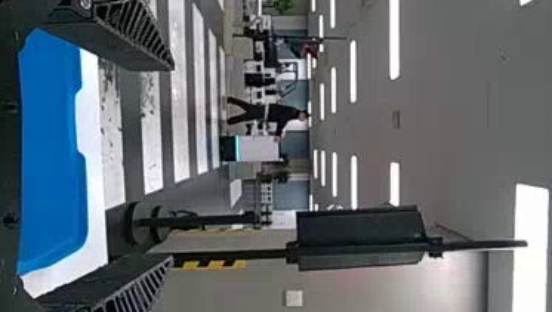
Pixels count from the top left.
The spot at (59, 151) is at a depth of 40.5 centimetres.
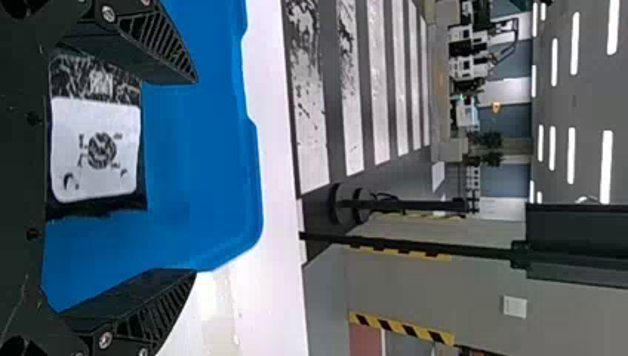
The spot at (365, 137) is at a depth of 297.9 centimetres.
